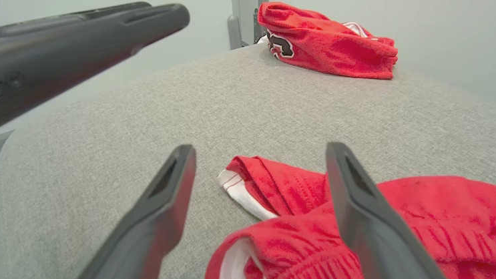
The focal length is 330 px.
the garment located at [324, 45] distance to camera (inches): 16
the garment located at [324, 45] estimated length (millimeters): 181
